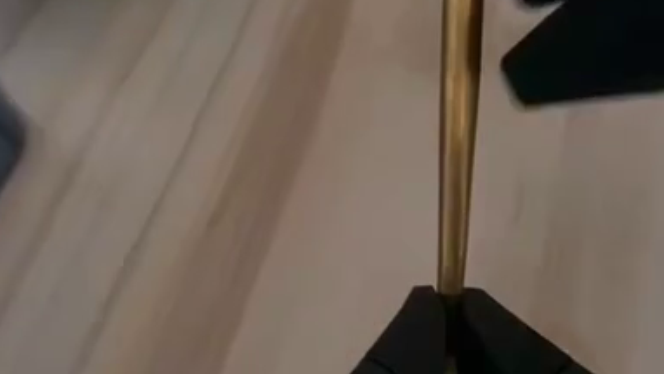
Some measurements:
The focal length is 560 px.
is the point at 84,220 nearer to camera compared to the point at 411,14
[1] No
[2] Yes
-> 2
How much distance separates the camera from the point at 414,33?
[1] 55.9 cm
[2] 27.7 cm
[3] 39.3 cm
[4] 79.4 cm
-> 2
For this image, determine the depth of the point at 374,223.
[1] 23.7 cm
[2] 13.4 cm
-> 1
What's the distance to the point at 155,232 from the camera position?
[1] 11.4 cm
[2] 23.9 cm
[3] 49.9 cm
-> 2
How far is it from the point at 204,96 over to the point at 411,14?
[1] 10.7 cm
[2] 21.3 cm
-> 1
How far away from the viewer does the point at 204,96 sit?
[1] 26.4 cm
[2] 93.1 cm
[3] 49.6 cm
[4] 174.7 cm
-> 1
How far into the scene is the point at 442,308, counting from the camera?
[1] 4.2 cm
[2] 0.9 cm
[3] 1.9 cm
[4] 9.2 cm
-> 4
